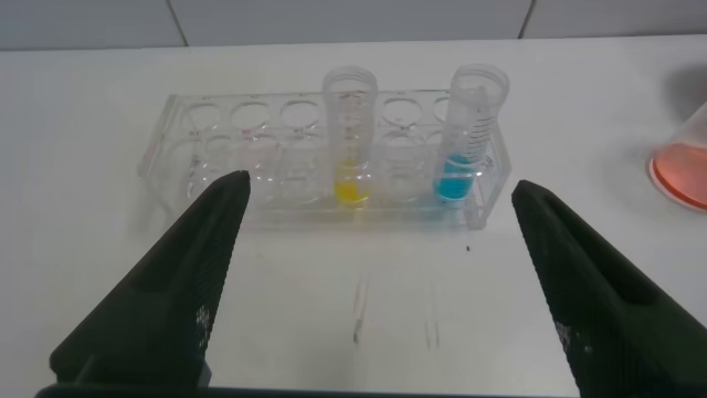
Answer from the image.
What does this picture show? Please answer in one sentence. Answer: A clear plastic rack on a white table holds a tube of yellow liquid and a tube of blue liquid, seen from between a gripper's dark fingers.
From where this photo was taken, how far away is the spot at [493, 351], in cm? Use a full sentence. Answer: From the lens, the spot at [493, 351] is about 23.4 cm away.
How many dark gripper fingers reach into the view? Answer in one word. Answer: Two
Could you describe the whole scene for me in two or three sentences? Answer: A clear rack with round holes stands on a white tabletop, with two see-through tubes in it, one with yellow liquid at the bottom and one with blue. Part of a clear container with something orange-pink in it is visible at the right edge. Two dark gripper fingers come up from the bottom corners, and grey panels run along the back.
